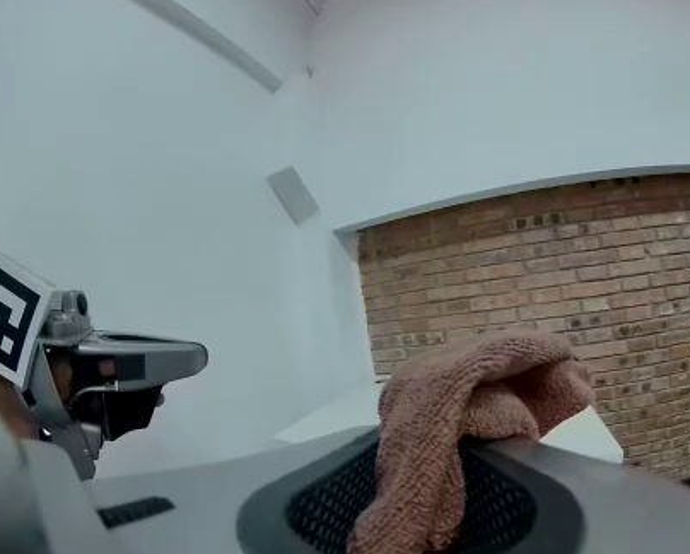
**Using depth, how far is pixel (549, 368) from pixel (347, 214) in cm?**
That's roughly 111.1 centimetres.

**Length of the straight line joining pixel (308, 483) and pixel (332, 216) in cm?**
It's about 115.8 centimetres.

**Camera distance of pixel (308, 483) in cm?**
6.1 centimetres.

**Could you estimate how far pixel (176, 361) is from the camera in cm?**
Pixel (176, 361) sits about 18.9 centimetres away.

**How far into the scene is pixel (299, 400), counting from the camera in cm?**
Estimated at 102.1 centimetres.

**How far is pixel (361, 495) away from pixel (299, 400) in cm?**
Somewhere around 105.6 centimetres.

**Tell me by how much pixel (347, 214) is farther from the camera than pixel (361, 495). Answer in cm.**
Just about 106.8 centimetres.

